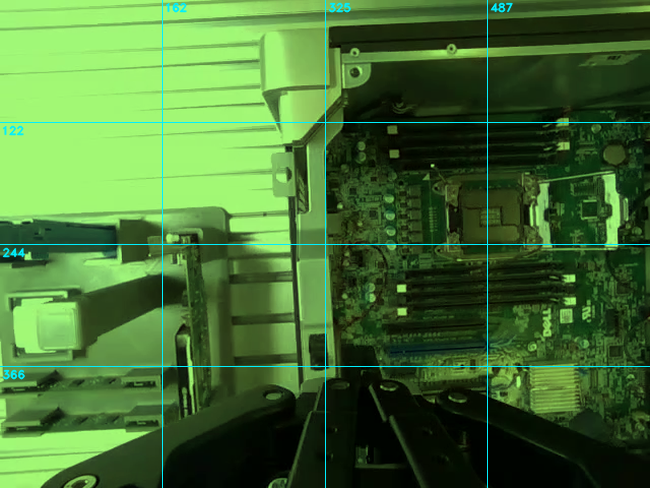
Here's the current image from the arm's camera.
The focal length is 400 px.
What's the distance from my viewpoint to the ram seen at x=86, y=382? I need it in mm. 368 millimetres.
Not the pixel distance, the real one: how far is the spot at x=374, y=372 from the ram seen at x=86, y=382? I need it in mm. 348 millimetres.
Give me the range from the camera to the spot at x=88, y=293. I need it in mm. 260 millimetres.
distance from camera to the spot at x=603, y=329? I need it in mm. 363 millimetres.
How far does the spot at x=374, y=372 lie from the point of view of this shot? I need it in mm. 128 millimetres.
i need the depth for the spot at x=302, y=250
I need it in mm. 214 millimetres.
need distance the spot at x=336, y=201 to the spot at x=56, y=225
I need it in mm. 215 millimetres.
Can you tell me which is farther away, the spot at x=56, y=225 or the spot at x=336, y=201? The spot at x=336, y=201.
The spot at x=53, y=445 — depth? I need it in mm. 387 millimetres.
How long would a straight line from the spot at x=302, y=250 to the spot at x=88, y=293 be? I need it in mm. 152 millimetres.
